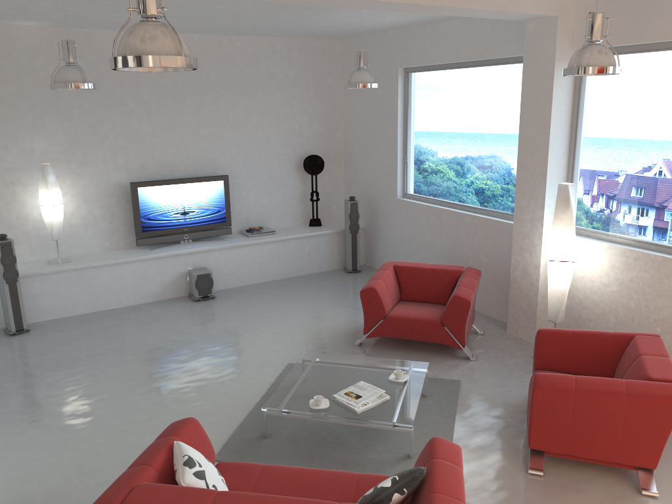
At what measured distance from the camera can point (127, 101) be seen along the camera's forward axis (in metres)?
7.72

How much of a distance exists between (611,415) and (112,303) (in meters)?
6.03

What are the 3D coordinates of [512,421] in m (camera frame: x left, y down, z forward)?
(-1.44, 1.39, 4.75)

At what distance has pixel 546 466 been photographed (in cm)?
416

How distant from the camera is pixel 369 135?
8.82 m

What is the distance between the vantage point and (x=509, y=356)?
5.96m

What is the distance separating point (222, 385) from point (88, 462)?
141 centimetres

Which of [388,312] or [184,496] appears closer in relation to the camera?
[184,496]

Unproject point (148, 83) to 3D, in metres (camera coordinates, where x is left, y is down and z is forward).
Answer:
(2.51, -2.27, 7.81)

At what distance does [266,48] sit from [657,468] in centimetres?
711

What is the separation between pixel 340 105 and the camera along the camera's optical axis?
9.32 meters

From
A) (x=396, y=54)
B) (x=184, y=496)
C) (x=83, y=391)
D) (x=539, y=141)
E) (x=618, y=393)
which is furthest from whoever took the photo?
(x=396, y=54)

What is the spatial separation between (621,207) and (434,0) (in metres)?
2.62

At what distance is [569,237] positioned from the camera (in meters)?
5.46

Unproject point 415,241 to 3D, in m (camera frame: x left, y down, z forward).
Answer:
(-1.12, -0.14, 8.17)

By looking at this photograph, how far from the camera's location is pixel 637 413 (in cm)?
380

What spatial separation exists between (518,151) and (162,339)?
173 inches

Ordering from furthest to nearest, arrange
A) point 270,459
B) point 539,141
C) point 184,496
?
point 539,141
point 270,459
point 184,496

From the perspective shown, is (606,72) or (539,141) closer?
(606,72)

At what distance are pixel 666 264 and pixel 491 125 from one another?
2581 mm

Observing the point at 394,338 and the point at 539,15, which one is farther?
the point at 394,338

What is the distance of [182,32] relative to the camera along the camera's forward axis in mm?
7806

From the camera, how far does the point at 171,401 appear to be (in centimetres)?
517
